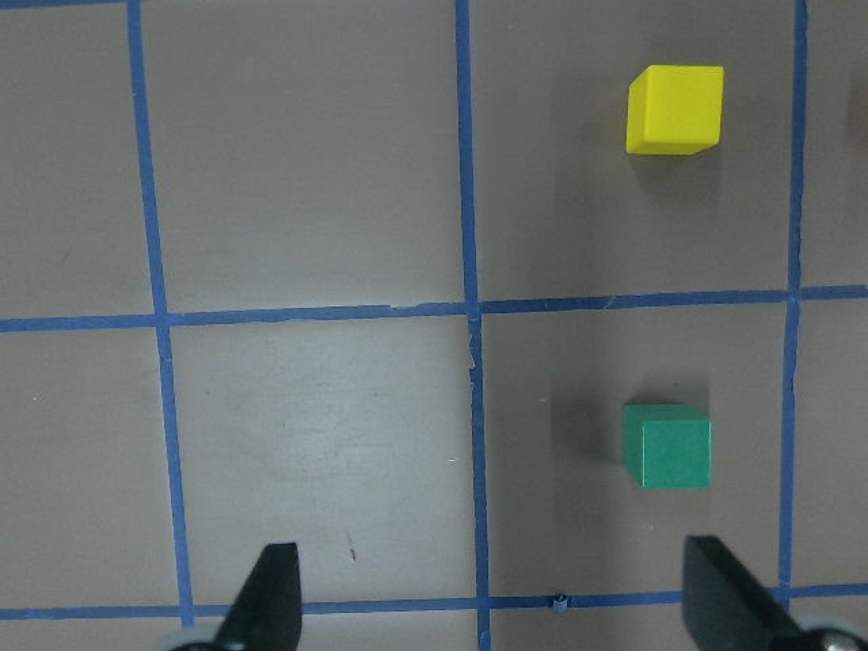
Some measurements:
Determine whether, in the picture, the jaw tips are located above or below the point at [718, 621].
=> above
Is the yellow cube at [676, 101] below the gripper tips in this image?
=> no
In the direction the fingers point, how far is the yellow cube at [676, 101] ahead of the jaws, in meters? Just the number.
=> 0.272
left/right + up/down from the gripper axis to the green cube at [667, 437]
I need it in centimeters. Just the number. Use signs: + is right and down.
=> [+15.0, +5.0]
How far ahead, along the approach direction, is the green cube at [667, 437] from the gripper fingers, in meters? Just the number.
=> 0.278
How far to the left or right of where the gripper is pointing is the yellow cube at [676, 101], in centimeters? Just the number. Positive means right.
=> +14.5
